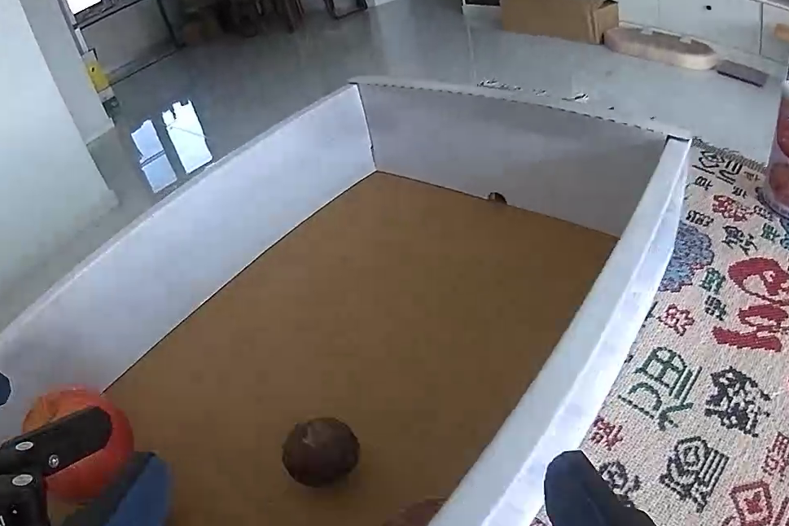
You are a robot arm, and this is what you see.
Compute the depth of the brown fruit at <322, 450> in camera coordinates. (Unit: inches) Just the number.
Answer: 9.8
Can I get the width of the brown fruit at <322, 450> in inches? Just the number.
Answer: 1.6
